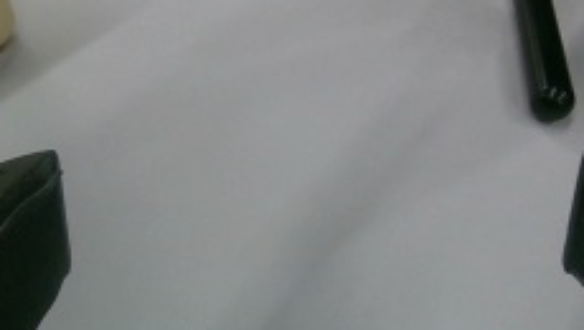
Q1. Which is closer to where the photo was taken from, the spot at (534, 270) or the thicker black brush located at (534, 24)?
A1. The spot at (534, 270).

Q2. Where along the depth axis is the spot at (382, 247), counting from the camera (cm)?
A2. Around 18.7 cm.

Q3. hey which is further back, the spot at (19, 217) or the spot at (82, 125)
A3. The spot at (82, 125).

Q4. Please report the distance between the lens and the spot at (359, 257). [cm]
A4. Around 18.4 cm.

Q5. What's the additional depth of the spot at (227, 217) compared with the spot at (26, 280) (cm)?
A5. Around 11.3 cm.

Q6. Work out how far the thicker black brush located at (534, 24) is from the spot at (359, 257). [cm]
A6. Around 13.8 cm.

